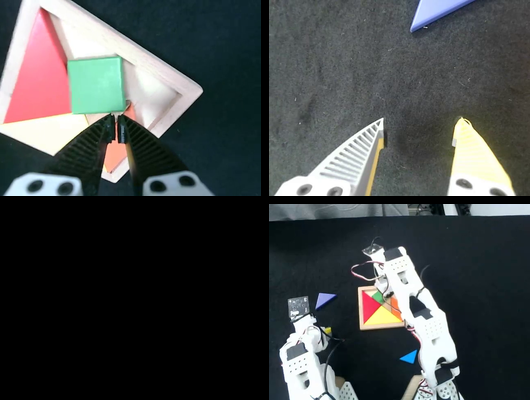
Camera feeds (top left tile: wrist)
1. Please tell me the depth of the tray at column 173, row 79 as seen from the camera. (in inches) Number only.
5.0
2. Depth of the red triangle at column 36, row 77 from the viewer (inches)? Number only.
5.1
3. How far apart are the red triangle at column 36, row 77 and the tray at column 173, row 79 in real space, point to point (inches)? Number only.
3.8
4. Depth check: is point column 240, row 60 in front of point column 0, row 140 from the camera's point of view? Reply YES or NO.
YES
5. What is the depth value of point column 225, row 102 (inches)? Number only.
5.5
